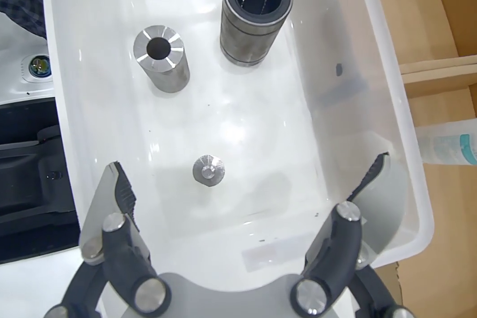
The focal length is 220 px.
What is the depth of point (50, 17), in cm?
11.7
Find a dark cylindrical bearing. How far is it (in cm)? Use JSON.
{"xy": [253, 23], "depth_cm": 14.8}
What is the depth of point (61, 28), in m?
0.124
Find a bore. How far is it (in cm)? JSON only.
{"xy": [162, 55], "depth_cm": 17.2}
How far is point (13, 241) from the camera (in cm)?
46.0
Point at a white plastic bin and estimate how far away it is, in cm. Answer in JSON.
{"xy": [377, 32], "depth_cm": 12.9}
